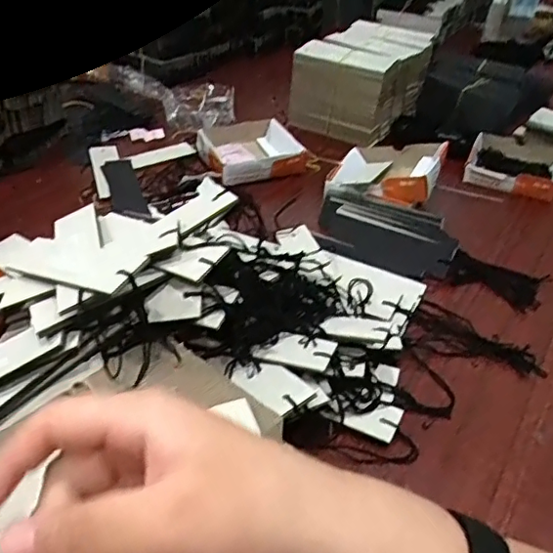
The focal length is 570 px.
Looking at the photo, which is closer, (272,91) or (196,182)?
(196,182)

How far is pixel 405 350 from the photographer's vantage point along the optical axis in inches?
18.84

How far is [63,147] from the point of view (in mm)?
740

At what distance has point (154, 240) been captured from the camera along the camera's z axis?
1.216ft

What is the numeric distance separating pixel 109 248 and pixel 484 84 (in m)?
0.67

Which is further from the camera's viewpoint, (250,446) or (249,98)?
(249,98)

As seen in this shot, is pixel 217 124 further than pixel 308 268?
Yes

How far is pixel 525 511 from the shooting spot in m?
0.37

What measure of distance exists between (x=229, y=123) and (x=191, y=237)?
473 millimetres

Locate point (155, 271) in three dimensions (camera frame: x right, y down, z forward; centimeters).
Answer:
(-8.0, -0.4, 37.7)

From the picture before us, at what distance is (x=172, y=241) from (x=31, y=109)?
0.43 metres

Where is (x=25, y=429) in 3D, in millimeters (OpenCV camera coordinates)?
(-92, 56, 210)

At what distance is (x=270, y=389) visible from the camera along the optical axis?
368 mm

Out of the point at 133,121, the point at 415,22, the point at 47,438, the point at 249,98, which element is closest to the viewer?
the point at 47,438

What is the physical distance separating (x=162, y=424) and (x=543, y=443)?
1.057ft

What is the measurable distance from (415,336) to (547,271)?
0.19 m

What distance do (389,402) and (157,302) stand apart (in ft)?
0.61

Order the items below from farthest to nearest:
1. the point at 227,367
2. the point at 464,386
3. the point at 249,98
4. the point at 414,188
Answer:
the point at 249,98, the point at 414,188, the point at 464,386, the point at 227,367

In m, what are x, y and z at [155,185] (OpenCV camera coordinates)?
(-0.140, -0.106, 0.664)

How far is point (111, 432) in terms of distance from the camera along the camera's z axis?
21.1 centimetres

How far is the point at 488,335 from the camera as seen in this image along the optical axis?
520mm

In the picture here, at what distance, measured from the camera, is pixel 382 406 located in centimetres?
41.9

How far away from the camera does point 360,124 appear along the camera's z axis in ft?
2.64
